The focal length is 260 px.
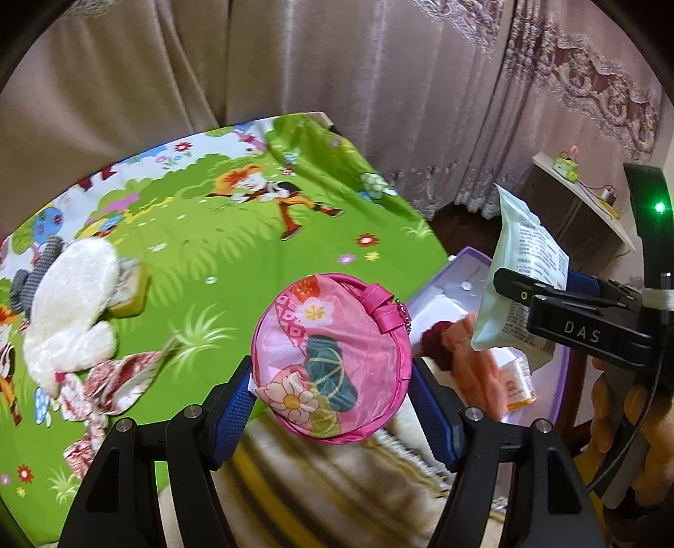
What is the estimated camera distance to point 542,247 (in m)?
0.149

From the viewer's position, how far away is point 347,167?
0.423 meters

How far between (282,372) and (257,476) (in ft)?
0.306

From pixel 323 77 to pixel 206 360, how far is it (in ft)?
2.203

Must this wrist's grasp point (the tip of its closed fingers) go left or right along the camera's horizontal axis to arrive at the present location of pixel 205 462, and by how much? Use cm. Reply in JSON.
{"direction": "left", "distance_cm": 3.7}

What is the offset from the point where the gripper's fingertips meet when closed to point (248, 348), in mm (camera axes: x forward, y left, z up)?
(110, 82, -21)

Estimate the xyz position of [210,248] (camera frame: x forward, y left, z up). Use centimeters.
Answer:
(32.2, 16.5, 5.8)

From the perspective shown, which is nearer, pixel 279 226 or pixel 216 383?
pixel 216 383

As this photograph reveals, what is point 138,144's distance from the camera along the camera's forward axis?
0.409m

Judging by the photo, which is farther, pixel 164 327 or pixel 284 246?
pixel 284 246

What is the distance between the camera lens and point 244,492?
0.115m

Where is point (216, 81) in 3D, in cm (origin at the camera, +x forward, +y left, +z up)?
(41.8, 27.4, 49.4)

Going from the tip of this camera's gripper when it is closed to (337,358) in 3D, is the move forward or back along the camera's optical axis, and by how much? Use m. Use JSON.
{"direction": "back", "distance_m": 0.031}

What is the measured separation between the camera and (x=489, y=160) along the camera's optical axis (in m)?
1.256

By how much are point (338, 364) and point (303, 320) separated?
23 millimetres

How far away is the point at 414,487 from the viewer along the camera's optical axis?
0.124 meters

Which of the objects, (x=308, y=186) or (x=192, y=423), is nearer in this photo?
(x=192, y=423)

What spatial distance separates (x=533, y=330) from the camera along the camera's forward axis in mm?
101

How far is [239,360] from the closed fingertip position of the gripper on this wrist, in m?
0.138

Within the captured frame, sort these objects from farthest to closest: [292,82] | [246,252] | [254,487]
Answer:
[292,82]
[246,252]
[254,487]

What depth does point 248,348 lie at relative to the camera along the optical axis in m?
0.240

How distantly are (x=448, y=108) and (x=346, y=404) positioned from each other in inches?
41.87

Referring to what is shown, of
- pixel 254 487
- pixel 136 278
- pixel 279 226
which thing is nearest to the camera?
pixel 254 487

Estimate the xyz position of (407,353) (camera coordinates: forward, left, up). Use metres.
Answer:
(0.108, -0.033, -0.027)

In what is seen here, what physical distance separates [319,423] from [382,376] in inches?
1.25

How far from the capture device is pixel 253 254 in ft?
1.054

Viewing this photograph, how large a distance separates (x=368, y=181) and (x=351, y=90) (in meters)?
0.370
